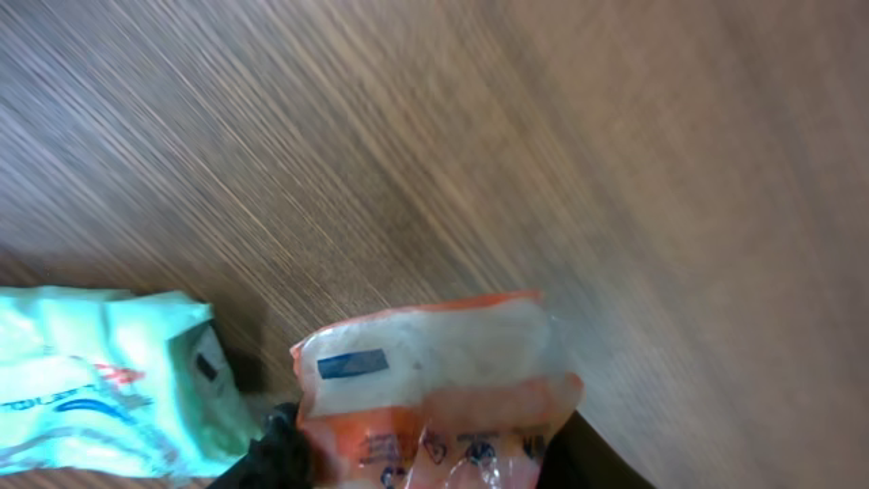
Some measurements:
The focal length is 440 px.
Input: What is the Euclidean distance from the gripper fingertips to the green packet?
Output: 105 millimeters
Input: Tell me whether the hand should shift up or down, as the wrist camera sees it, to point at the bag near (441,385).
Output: up
